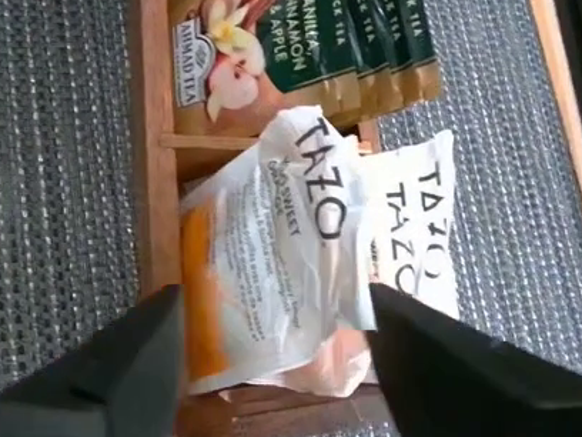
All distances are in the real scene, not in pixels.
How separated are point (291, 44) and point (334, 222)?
0.074 meters

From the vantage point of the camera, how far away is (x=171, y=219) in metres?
0.132

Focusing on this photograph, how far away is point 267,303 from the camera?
0.117m

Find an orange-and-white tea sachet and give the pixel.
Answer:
(264, 273)

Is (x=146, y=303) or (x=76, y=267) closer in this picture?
(x=146, y=303)

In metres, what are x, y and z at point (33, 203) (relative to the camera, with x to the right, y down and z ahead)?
(-0.093, -0.005, 0.158)

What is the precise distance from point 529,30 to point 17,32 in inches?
10.66

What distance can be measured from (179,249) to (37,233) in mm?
64

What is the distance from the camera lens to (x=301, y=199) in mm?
113

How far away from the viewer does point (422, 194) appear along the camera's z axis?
0.464 ft

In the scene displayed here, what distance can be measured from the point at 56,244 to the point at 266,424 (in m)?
0.098

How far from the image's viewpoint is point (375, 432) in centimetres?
19.4

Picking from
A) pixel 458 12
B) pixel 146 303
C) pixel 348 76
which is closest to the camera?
pixel 146 303

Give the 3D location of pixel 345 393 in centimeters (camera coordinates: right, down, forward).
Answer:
(1.4, 4.5, 12.1)

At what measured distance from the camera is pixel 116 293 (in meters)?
0.164

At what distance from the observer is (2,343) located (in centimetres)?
14.5

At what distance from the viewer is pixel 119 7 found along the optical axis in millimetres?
186
